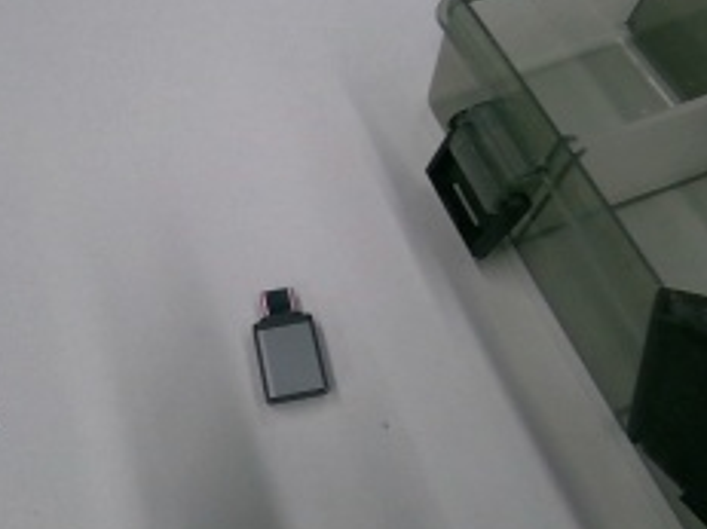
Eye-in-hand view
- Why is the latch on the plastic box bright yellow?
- It isn't yellow; it's black.
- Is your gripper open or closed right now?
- I can't tell, because my gripper isn't clearly visible in this view.
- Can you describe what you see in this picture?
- A small dark-edged rectangular item with a grey face and a short tab lies on a white surface, near a see-through greenish-grey plastic box with a black latch.
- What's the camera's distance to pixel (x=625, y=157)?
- 15.1 centimeters.
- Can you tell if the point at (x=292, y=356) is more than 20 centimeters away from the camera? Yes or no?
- No.
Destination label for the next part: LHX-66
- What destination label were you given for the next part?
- LHX-66
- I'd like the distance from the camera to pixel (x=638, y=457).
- 15.2 centimeters.
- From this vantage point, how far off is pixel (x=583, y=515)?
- 14.8 centimeters.
